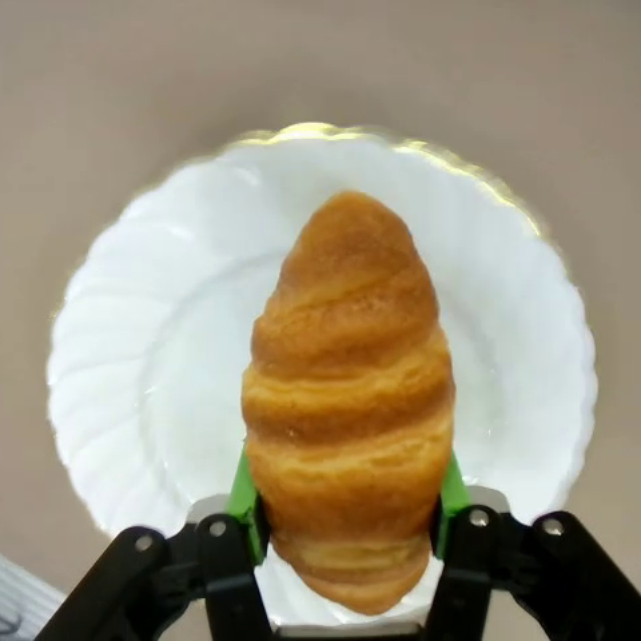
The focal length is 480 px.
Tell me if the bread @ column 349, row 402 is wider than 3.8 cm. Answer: yes
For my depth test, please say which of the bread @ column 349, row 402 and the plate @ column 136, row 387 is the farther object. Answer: the plate
